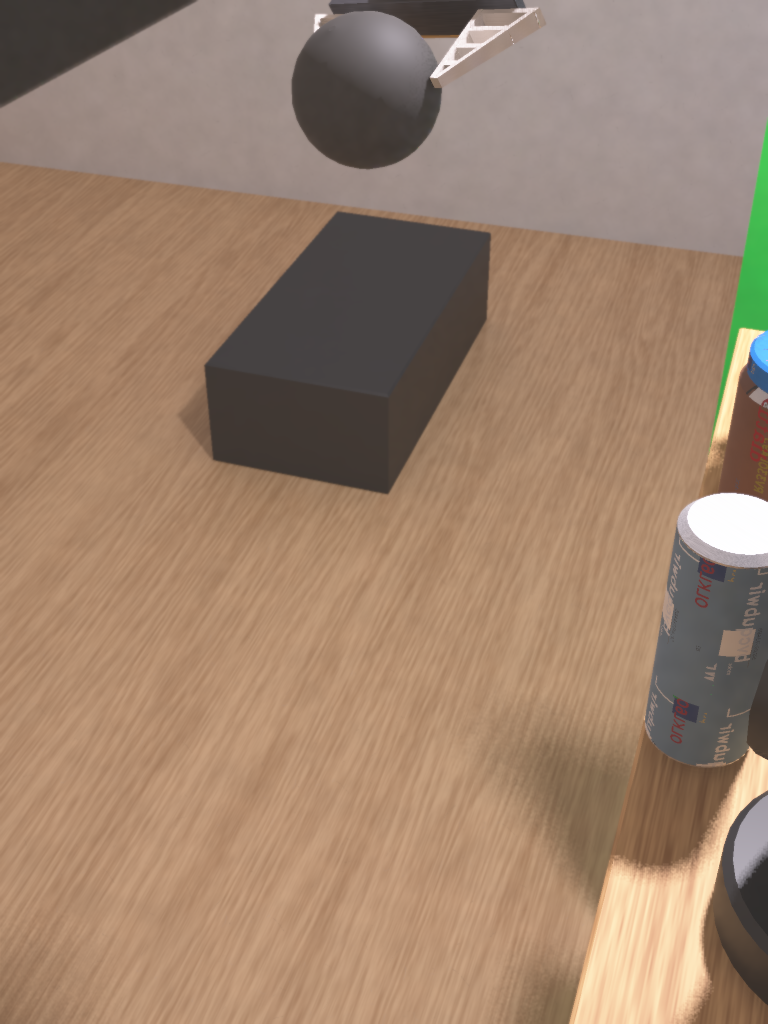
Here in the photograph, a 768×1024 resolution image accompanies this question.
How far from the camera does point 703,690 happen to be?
0.620 metres

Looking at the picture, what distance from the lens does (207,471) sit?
246.7 centimetres

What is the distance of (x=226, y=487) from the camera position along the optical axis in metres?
2.426

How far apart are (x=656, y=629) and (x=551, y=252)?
1.354 m

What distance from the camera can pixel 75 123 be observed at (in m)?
3.513

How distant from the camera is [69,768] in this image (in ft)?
6.173

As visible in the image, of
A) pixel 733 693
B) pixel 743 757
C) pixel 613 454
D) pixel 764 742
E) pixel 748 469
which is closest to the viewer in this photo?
pixel 764 742

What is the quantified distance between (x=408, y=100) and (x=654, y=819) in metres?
0.359

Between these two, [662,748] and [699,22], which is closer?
[662,748]

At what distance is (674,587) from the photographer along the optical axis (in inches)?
23.86

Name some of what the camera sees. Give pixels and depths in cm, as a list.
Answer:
- ball [365,90]: 62.0 cm

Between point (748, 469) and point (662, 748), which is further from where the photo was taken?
point (748, 469)

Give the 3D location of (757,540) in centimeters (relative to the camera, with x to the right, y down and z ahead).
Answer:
(16.3, 1.2, 58.2)

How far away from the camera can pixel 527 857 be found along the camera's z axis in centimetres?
175.6

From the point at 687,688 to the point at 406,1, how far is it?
1.205ft

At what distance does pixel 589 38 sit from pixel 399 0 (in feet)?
8.187

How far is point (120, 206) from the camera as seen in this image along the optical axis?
3415 millimetres

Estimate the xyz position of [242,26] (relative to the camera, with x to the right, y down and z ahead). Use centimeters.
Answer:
(-34.2, -117.5, 322.0)
